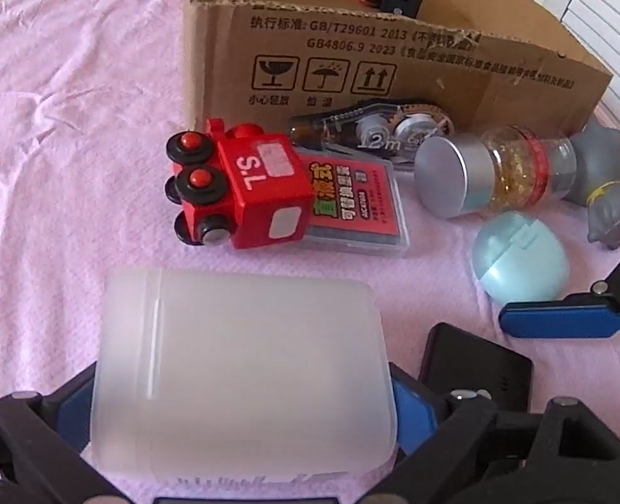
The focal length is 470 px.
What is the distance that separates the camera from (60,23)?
0.278 meters

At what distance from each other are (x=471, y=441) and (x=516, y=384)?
0.110m

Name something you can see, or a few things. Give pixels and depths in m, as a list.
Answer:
- frosted white plastic box (242, 371): 0.116 m
- red toy train (242, 190): 0.164 m
- grey figurine (610, 186): 0.234 m
- correction tape (384, 129): 0.227 m
- capsule bottle (499, 171): 0.212 m
- red card case (356, 212): 0.208 m

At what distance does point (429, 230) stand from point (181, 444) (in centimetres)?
16.1

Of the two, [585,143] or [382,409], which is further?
[585,143]

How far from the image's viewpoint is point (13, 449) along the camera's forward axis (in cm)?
6.7

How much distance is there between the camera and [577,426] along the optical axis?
8.2 centimetres

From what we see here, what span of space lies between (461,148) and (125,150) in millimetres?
159

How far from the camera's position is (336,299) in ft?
0.443

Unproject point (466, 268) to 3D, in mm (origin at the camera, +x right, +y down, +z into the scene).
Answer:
(75, 7, 217)

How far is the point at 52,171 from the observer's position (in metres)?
0.199

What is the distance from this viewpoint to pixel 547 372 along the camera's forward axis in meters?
0.192

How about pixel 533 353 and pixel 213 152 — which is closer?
pixel 213 152

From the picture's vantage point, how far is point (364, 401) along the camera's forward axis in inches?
4.65

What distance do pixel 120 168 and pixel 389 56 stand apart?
0.450 feet

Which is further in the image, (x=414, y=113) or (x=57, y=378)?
(x=414, y=113)

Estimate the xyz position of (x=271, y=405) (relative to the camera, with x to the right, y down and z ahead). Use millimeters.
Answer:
(-9, 38, 113)

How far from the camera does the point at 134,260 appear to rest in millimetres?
181
